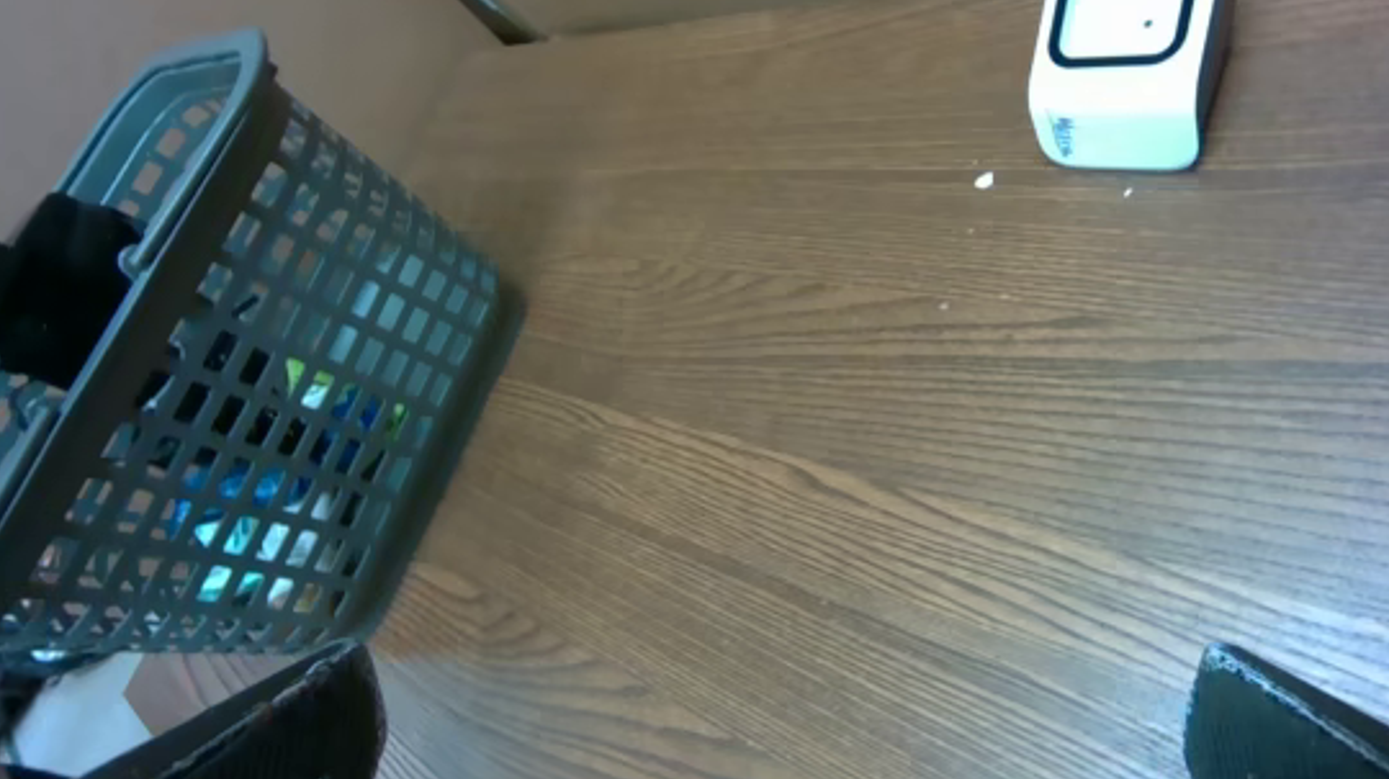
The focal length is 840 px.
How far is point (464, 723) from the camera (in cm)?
58.5
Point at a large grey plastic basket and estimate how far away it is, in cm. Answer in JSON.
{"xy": [201, 515], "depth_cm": 54.8}
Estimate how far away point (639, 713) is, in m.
0.511
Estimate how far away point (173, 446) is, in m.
0.529
